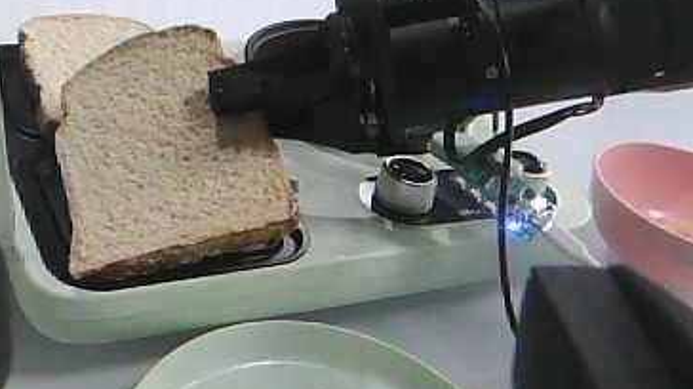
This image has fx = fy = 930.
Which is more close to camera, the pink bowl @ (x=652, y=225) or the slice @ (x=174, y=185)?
the slice

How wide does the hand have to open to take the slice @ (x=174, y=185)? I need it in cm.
10.1 centimeters

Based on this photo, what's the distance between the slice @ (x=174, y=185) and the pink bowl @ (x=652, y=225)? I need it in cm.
30.3 centimeters

